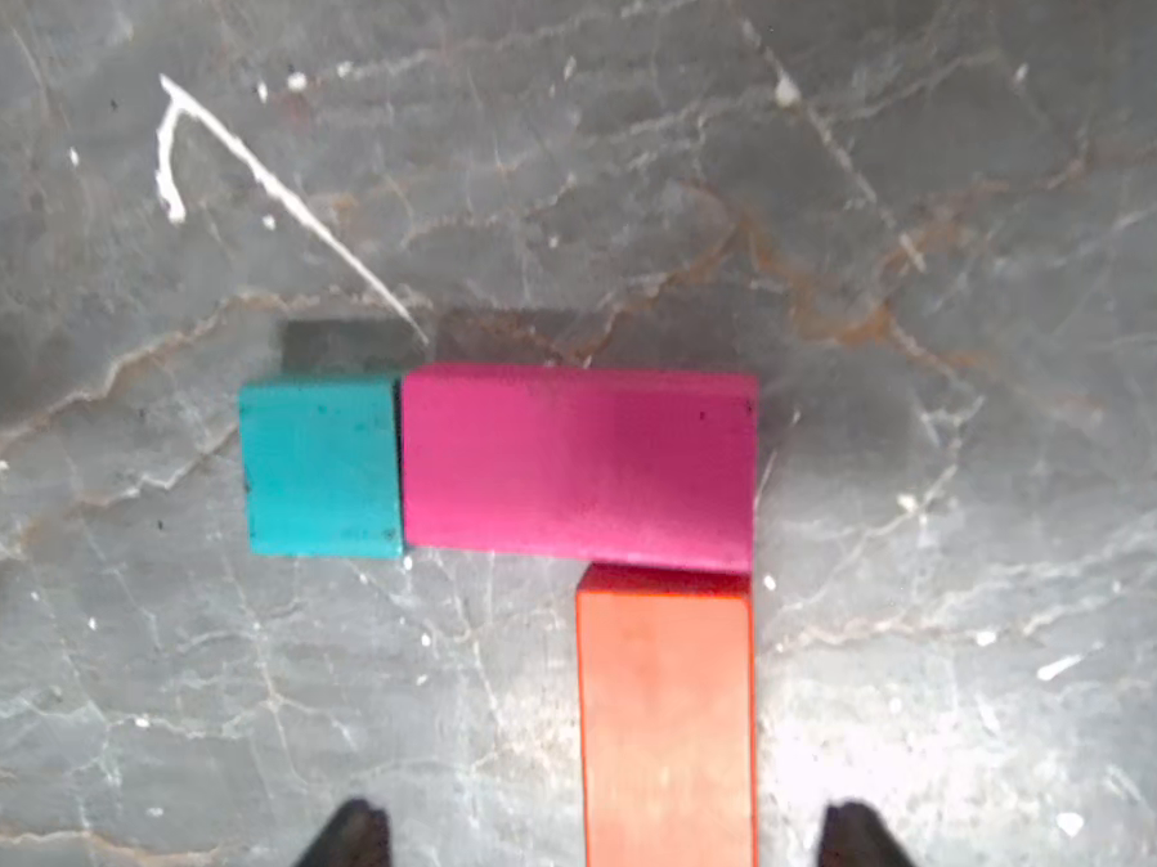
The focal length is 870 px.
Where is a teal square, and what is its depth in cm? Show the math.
Position in the image: (321, 471)
Edges: (318, 380), (325, 556)
Apparent size = √((325 − 318)² + (556 − 380)²) = 176 px
Actual size ≈ 2.9 cm
Depth = focal length × actual size / apparent size = 870 × 2.9 / 176 = 14.3 cm
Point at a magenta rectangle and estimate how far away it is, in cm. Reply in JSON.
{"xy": [581, 463], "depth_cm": 14.3}
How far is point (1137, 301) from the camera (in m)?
0.138
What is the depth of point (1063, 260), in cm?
13.9
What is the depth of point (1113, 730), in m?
0.146
